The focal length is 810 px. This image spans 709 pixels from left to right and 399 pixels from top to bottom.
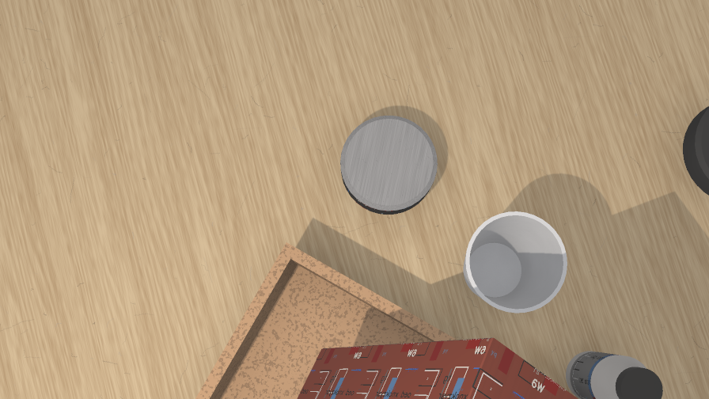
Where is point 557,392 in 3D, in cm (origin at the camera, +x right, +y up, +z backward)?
(11.2, -10.7, -44.9)

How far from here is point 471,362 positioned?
0.435 meters

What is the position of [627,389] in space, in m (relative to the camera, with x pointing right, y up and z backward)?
(0.196, -0.137, -0.582)

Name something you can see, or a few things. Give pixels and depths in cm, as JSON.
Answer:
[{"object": "can", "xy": [388, 165], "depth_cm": 70.6}, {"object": "cup", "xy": [515, 262], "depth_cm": 72.3}, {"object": "bottle", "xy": [611, 378], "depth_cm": 60.6}]

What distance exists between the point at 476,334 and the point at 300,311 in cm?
15.8

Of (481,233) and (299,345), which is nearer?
(481,233)

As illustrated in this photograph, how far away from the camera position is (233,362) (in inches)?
25.86

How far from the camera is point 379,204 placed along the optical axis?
701 mm

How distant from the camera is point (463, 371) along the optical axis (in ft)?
1.430

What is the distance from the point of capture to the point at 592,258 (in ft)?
2.387

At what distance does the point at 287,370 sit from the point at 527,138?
302mm

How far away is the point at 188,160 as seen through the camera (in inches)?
29.27

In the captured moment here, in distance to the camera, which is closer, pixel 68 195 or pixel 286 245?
pixel 286 245

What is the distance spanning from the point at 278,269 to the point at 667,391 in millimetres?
358

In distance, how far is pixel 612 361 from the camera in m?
0.620

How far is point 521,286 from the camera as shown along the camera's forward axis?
703 mm

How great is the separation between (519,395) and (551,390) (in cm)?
2.3
